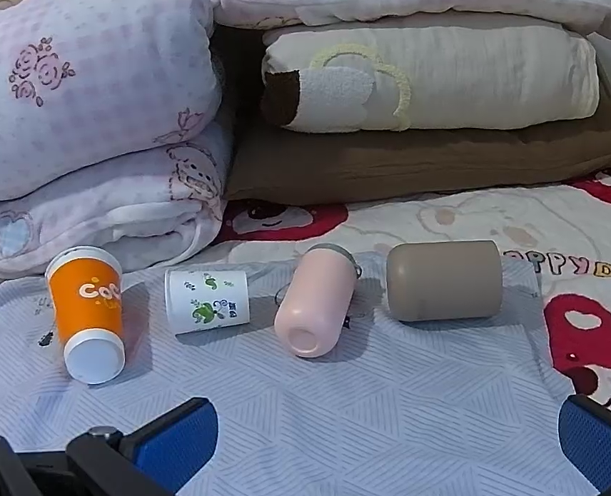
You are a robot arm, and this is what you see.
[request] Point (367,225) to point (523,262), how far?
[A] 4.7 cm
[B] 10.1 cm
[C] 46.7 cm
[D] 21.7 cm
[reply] D
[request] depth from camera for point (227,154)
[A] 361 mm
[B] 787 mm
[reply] B
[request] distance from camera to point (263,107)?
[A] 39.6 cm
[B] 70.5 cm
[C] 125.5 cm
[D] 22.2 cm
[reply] B
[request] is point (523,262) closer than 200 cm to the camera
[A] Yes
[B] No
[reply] A
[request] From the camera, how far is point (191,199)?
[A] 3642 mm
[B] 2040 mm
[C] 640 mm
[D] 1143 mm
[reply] C
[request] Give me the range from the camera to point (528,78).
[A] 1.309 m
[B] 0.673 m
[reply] B
